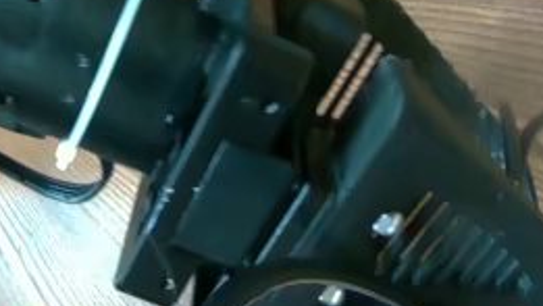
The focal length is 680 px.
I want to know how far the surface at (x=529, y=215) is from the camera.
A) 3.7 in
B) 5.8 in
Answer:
B
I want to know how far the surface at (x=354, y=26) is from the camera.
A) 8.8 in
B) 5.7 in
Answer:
B
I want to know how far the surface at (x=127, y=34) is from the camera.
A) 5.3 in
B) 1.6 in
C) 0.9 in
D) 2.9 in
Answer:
A
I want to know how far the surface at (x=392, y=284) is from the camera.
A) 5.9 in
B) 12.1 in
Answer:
A
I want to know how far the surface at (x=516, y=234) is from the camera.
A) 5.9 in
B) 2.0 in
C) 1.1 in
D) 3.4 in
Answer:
A
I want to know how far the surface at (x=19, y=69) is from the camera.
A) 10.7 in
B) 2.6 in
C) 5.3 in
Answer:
C
